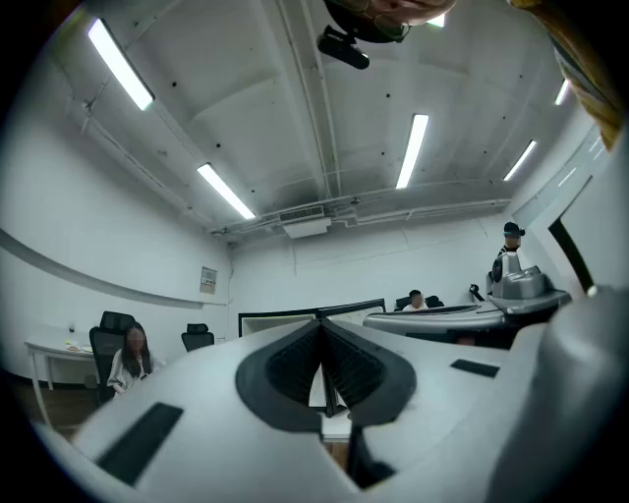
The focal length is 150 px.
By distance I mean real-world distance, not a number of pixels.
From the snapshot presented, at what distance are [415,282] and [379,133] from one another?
9.031ft

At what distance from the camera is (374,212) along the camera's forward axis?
2944 mm

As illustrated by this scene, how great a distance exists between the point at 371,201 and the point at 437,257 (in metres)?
1.88

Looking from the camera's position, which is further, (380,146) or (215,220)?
(215,220)

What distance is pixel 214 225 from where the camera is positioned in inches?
102.59

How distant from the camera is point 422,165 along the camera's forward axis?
2.50m

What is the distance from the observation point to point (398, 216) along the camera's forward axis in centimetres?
277.4

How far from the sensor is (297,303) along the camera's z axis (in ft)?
9.31

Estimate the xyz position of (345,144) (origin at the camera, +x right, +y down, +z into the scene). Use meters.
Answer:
(0.460, -1.652, 2.034)

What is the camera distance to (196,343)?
4.696ft

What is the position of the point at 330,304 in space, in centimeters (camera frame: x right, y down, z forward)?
(27.7, 106.1, 274.3)

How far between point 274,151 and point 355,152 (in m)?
1.30

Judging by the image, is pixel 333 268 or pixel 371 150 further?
pixel 333 268

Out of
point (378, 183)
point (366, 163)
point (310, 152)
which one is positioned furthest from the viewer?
point (378, 183)

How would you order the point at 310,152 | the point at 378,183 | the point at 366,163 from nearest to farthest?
the point at 310,152, the point at 366,163, the point at 378,183

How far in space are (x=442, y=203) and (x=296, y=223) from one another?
10.960ft

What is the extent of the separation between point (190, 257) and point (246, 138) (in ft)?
7.49

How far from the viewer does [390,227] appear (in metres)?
3.06

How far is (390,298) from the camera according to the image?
2.59 metres

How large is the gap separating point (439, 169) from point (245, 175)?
13.200 feet

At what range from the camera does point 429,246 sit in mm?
2744

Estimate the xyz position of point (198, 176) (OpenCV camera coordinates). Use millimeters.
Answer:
(-1879, -1161, 1841)
